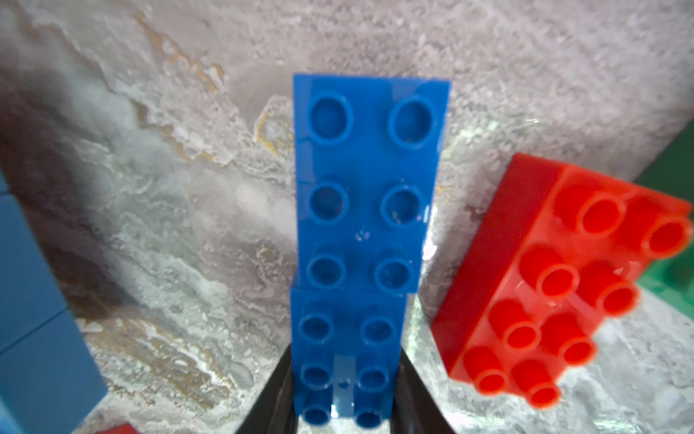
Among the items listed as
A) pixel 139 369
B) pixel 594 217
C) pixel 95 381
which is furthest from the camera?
pixel 139 369

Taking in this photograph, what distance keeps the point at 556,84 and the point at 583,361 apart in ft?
0.227

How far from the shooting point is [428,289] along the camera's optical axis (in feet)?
0.286

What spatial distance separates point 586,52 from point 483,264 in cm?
5.7

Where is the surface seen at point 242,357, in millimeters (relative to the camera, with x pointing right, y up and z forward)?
(-43, -53, 100)

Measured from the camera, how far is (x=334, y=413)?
0.078 meters

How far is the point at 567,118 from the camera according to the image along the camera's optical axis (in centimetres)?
6.7

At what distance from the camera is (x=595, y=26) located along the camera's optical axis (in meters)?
0.060

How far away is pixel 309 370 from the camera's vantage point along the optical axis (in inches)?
2.86

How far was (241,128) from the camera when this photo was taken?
70 millimetres

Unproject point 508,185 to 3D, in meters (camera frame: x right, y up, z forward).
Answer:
(0.046, 0.008, 0.070)

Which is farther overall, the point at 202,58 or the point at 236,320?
the point at 236,320

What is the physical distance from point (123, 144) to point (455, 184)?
0.330 feet

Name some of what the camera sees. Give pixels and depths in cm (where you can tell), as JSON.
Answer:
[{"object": "red brick", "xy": [545, 293], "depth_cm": 6.0}, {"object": "blue lego bricks", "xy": [369, 180]}]

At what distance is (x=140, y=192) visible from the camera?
0.077 m

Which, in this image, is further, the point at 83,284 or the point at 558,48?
the point at 83,284

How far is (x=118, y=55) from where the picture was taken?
6.4 cm
